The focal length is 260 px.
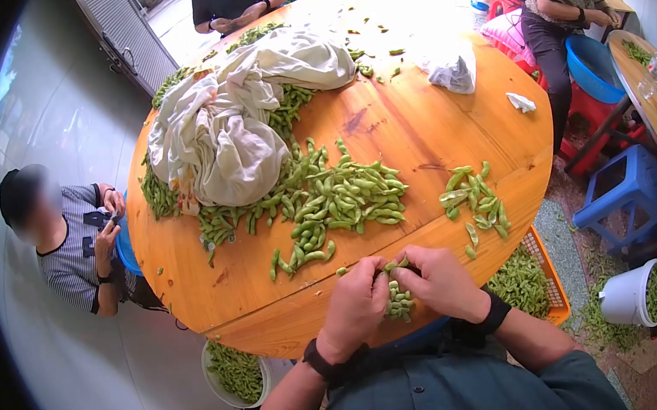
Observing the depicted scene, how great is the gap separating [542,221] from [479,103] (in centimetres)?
95.6

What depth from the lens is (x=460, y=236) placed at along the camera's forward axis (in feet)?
1.222

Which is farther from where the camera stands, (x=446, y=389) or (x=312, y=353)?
(x=312, y=353)

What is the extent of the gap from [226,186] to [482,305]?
16.85 inches

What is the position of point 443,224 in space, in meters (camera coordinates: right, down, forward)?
(0.180, 0.033, 0.386)

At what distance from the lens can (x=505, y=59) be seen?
1.564ft

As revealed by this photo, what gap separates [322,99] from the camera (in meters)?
0.558

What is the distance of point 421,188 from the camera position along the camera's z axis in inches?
16.35

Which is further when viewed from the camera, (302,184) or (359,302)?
(302,184)

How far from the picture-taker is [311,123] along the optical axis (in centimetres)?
53.8

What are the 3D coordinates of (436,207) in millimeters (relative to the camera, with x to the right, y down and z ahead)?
(174, 5, 399)

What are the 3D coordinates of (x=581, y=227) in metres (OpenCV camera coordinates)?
(1.297, 0.143, 0.882)

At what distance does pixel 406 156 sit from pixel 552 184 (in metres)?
1.195

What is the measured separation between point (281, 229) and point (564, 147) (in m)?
1.484

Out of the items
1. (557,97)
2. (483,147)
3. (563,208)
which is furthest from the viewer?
(563,208)

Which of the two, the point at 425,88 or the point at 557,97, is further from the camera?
the point at 557,97

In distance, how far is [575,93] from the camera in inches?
27.49

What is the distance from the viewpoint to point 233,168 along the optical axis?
0.417 metres

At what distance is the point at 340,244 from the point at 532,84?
1.882 feet

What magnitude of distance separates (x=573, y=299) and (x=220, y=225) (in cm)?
149.2

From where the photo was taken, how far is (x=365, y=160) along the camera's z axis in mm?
464

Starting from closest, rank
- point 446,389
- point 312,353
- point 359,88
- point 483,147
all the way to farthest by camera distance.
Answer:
point 446,389 < point 312,353 < point 483,147 < point 359,88

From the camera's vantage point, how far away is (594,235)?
85.2 centimetres
